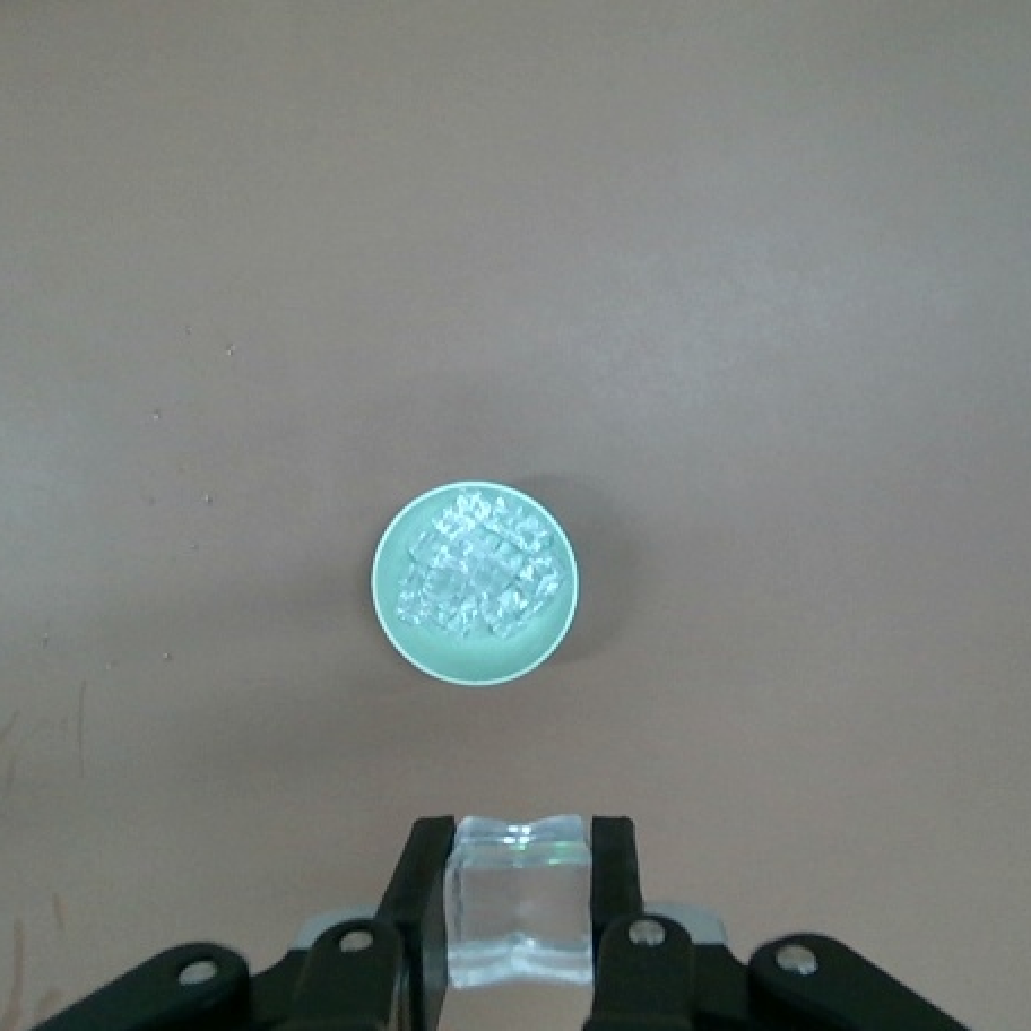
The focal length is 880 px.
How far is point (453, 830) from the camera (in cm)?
15.4
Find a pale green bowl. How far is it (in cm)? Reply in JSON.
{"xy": [387, 593], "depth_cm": 58.3}
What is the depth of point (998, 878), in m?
0.641
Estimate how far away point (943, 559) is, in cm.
61.3
